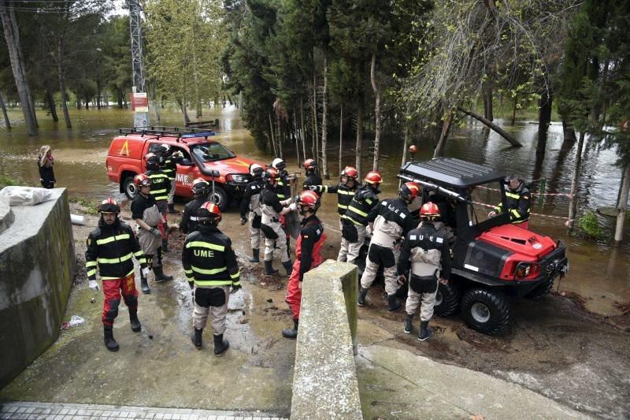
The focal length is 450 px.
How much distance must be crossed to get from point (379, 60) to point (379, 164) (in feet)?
27.3

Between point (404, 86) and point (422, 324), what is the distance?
711cm

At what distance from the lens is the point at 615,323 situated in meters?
6.23

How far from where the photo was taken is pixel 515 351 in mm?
5512

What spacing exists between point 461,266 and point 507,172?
12.7m

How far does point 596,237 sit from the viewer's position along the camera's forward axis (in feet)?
31.9

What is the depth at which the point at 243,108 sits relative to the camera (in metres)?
20.1

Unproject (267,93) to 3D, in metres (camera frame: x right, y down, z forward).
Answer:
(-1.89, -4.62, 17.88)

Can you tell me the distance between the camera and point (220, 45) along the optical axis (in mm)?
29500

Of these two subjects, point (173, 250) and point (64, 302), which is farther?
point (173, 250)

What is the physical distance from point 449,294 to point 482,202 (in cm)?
732

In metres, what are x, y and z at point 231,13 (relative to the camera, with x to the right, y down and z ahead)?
(-6.70, -15.87, 36.38)

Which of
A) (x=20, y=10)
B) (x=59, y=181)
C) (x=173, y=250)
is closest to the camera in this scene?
(x=173, y=250)

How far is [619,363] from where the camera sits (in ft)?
17.1

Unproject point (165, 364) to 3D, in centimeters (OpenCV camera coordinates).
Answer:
(-158, 164, 479)

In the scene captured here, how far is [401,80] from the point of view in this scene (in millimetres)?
10945

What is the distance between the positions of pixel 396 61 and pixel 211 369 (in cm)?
881

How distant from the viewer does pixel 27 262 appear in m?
4.68

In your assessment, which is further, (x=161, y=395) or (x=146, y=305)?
(x=146, y=305)

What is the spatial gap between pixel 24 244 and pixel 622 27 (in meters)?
10.0

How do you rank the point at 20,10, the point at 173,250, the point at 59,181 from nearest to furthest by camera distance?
the point at 173,250 < the point at 59,181 < the point at 20,10

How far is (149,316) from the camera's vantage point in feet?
19.4

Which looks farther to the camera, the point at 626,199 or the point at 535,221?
the point at 535,221
